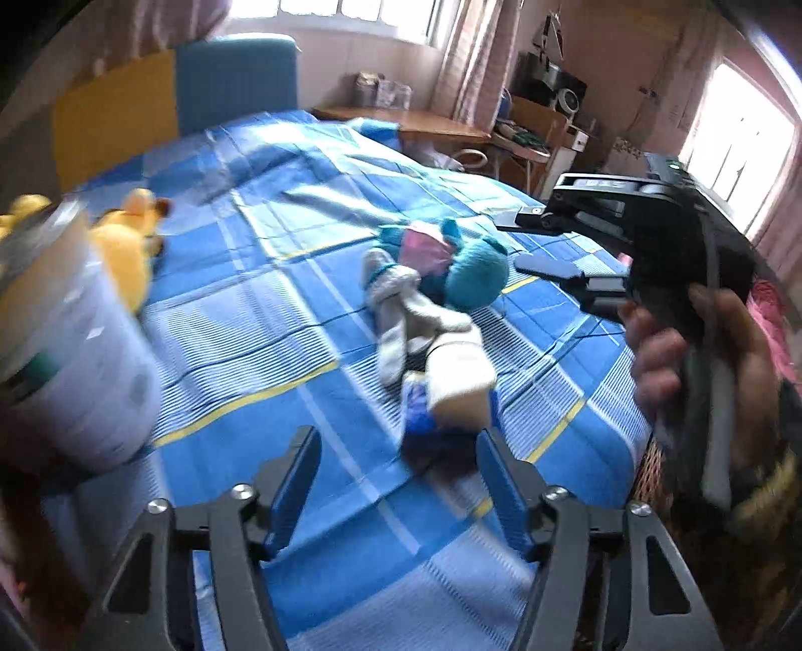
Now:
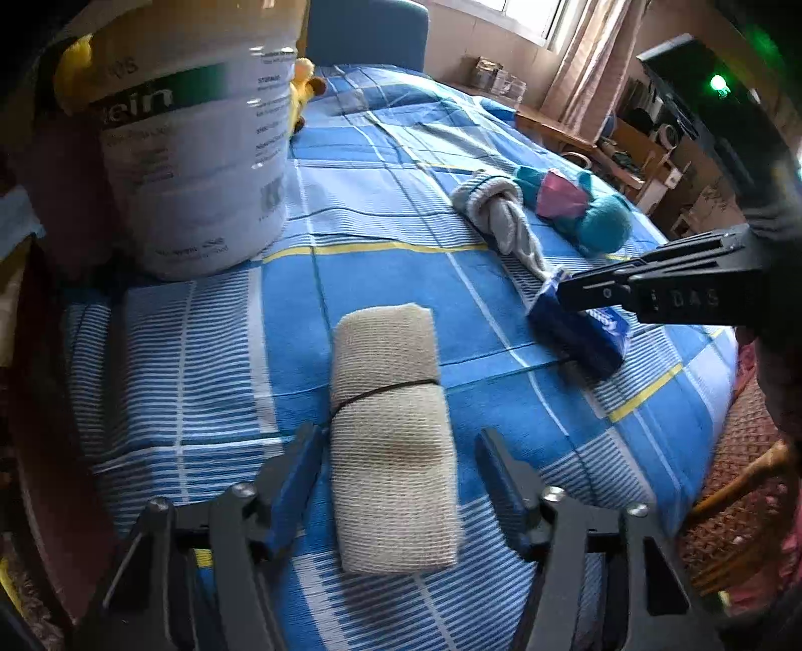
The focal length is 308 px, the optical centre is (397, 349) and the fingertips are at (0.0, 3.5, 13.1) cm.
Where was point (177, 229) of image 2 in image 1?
[89, 449]
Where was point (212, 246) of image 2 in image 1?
[117, 449]
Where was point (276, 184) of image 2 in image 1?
[137, 379]
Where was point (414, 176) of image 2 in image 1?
[268, 283]
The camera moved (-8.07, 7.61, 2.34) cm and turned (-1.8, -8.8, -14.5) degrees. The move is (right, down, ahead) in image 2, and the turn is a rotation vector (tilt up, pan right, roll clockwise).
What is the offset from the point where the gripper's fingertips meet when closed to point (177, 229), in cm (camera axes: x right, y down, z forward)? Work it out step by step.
In image 1: (89, 449)
Lens distortion: too large to triangulate
Depth ~ 12.6 cm
Right of the camera ~ -11.9 cm
Down from the camera ~ -6.5 cm
Offset = (right, down, depth) - fingertips = (-11.9, -6.5, 12.6) - (0.0, 3.5, 13.1) = (-11.9, -10.0, -0.5) cm
Between the fingers? no
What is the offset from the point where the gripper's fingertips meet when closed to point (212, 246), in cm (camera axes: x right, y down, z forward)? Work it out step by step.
In image 1: (117, 449)
Lens distortion: too large to triangulate
Depth ~ 14.6 cm
Right of the camera ~ -10.6 cm
Down from the camera ~ -5.9 cm
Offset = (right, down, depth) - fingertips = (-10.6, -5.9, 14.6) - (0.0, 3.5, 13.1) = (-10.6, -9.4, 1.5) cm
Between the fingers? no
